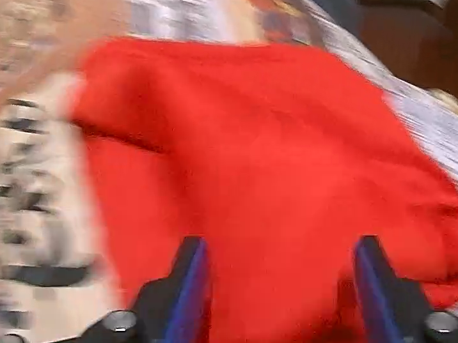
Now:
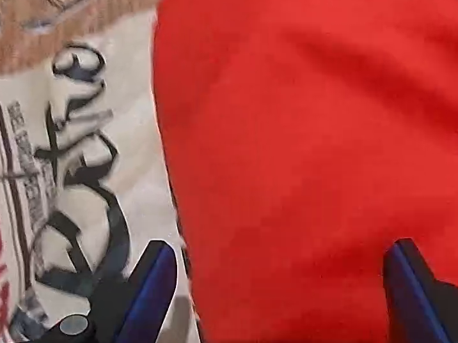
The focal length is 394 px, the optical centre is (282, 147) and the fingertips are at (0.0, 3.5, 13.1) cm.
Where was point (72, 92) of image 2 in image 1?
[18, 140]
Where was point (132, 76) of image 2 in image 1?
[65, 124]
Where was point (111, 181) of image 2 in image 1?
[59, 210]
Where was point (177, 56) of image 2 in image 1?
[102, 105]
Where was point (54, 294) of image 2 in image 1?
[19, 298]
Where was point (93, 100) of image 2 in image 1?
[35, 146]
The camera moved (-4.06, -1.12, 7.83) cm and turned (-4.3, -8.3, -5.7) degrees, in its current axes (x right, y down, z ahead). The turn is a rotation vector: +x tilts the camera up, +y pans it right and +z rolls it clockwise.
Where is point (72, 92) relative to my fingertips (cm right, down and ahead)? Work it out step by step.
Match in image 1: (18, 140)
Lens distortion: too large to triangulate
Depth by eye ≈ 29.1 cm
Right of the camera ≈ -17.4 cm
Down from the camera ≈ -4.6 cm
From the fingertips = (right, down, depth) - fingertips = (-17.4, -4.6, 29.1) - (0.0, 3.5, 13.1) = (-17.4, -8.1, 16.0) cm
Between the fingers? no
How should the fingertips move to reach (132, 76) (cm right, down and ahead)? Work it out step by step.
Match in image 1: (65, 124)
Lens distortion: too large to triangulate
Depth by eye ≈ 27.0 cm
Right of the camera ≈ -11.0 cm
Down from the camera ≈ -5.2 cm
From the fingertips = (right, down, depth) - fingertips = (-11.0, -5.2, 27.0) - (0.0, 3.5, 13.1) = (-11.0, -8.7, 13.9) cm
Between the fingers? no
